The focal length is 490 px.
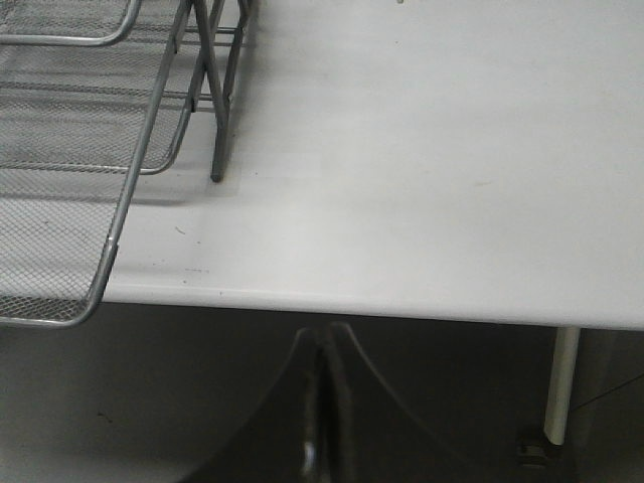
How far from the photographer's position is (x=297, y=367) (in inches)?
3.63

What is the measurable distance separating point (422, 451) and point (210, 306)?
35.8cm

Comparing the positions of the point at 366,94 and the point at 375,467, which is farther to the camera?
the point at 366,94

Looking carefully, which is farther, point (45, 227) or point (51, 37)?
point (45, 227)

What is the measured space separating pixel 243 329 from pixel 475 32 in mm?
715

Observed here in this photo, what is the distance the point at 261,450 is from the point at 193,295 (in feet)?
1.143

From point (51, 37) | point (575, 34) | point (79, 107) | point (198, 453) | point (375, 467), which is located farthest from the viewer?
point (198, 453)

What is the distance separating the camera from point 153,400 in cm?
106.9

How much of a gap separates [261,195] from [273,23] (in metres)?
0.237

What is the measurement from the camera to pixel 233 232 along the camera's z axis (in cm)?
43.0

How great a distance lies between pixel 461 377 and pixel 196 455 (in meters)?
0.564

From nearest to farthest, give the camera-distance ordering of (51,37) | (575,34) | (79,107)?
(51,37)
(79,107)
(575,34)

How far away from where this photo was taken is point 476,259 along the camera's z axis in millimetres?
412

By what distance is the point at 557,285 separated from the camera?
15.73 inches

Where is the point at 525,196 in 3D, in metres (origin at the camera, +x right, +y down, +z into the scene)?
(0.184, -0.029, 0.443)

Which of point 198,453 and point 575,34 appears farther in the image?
point 198,453

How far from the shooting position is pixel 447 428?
99.3 cm

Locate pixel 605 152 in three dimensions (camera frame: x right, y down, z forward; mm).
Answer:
(268, -72, 467)

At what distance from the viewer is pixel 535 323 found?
1.290 feet

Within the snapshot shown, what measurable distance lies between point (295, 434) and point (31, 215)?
450mm

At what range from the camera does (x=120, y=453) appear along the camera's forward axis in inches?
40.31

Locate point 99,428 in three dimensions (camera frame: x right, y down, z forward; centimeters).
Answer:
(-46.1, 41.6, 105.0)

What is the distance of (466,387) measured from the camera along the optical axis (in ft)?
3.354
